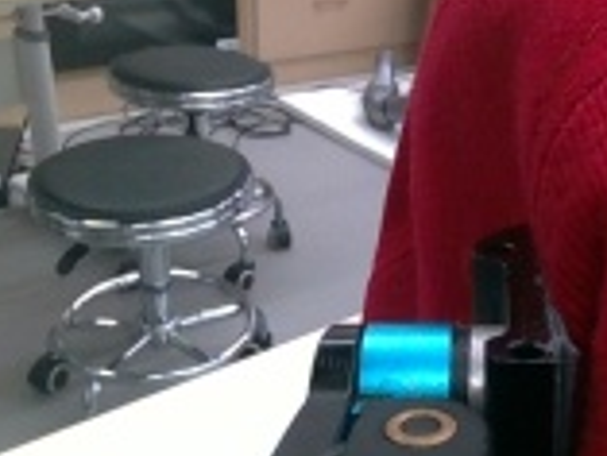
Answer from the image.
what depth is pixel <299, 218> at
Give it in feet.
7.1 ft

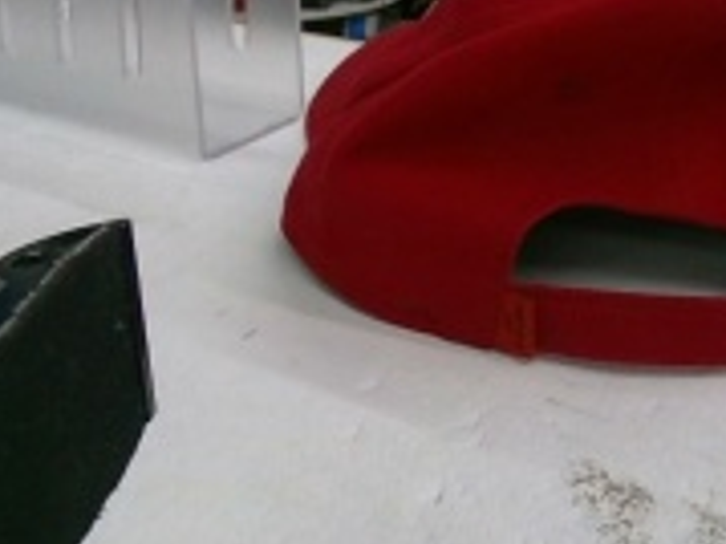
what depth is pixel <638, 456> at
Give it in feet.
0.6 ft

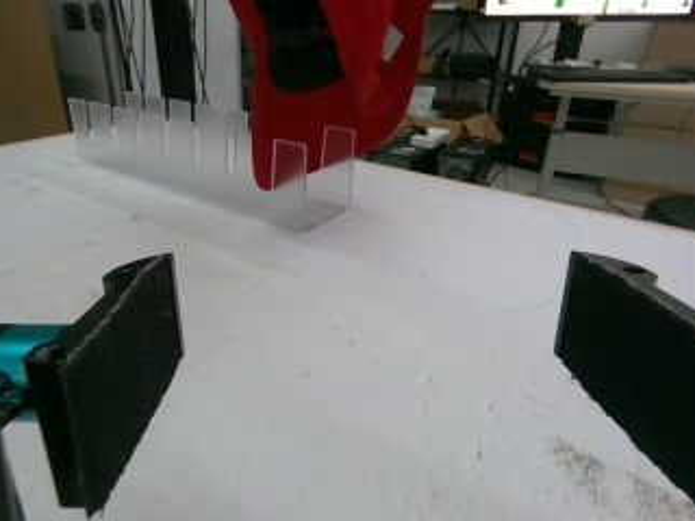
what depth is pixel <131, 480> at
Give it in feet.
0.5 ft

